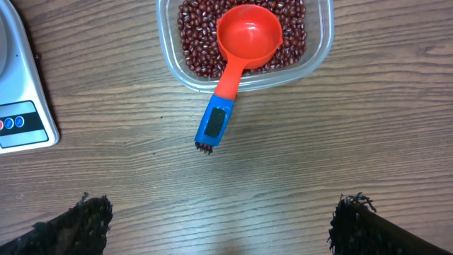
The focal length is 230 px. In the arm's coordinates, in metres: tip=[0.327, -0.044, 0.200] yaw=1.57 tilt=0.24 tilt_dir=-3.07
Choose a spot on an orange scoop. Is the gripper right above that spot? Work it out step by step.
Orange scoop: pixel (249, 27)
Going straight down, the gripper lands at: (228, 123)
Gap right in the picture ≈ 0.021 m
Gap up in the picture ≈ 0.112 m
Picture right, in the arm's axes = (cos(yaw), sin(yaw)) = (cos(1.57), sin(1.57)) = (0.001, 1.000)
Picture up, in the arm's axes = (-sin(yaw), cos(yaw)) = (-1.000, 0.001)
Move = gap right × picture right + gap up × picture up = 0.021 × (0.001, 1.000) + 0.112 × (-1.000, 0.001) = (-0.112, 0.021) m
Target = tip + move = (0.327, -0.044) + (-0.112, 0.021) = (0.215, -0.023) m
Distance to move = √((-0.112)² + 0.021²) = 0.114 m
Lined up (within 0.02 m)? 0.114 ≥ 0.02, so no
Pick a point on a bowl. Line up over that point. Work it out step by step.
Bowl: pixel (318, 18)
Going straight down, the gripper lands at: (228, 123)
Gap right in the picture ≈ 0.084 m
Gap up in the picture ≈ 0.113 m
Picture right, in the arm's axes = (cos(yaw), sin(yaw)) = (cos(1.57), sin(1.57)) = (0.001, 1.000)
Picture up, in the arm's axes = (-sin(yaw), cos(yaw)) = (-1.000, 0.001)
Move = gap right × picture right + gap up × picture up = 0.084 × (0.001, 1.000) + 0.113 × (-1.000, 0.001) = (-0.113, 0.084) m
Target = tip + move = (0.327, -0.044) + (-0.113, 0.084) = (0.214, 0.040) m
Distance to move = √((-0.113)² + 0.084²) = 0.141 m
Lined up before the move (within 0.02 m)? 0.141 ≥ 0.02, so no
